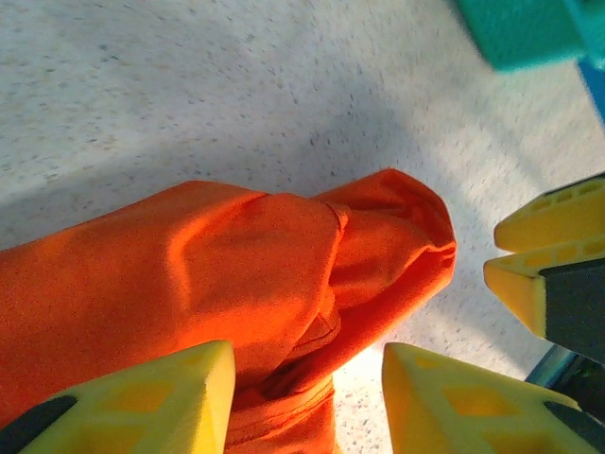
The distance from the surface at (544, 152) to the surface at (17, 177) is 51 centimeters.
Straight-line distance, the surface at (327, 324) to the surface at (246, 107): 18 centimeters.
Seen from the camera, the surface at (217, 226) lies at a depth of 20 centimeters.
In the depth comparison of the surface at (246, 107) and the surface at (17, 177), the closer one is the surface at (17, 177).
